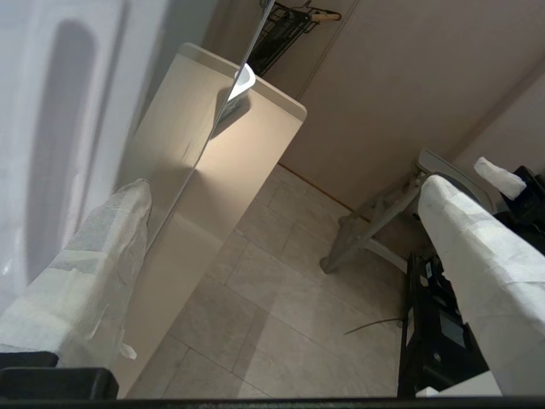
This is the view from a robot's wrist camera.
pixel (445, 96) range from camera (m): 1.71
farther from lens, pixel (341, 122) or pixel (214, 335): pixel (341, 122)
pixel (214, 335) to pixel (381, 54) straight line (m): 1.38
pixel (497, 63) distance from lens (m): 1.58
